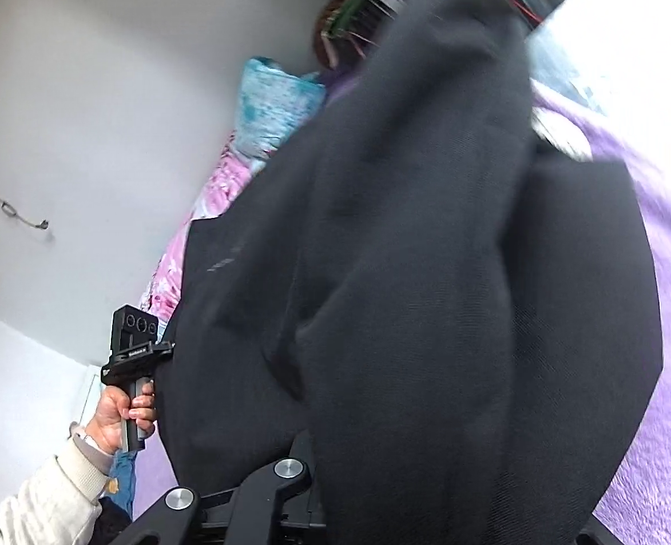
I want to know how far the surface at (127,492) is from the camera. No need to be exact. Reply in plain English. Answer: 112 centimeters, roughly.
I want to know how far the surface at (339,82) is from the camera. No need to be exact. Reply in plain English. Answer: 84 centimeters, roughly.
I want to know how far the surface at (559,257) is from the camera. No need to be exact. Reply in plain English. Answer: 8 centimeters, roughly.
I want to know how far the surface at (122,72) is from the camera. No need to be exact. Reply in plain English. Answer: 102 centimeters, roughly.
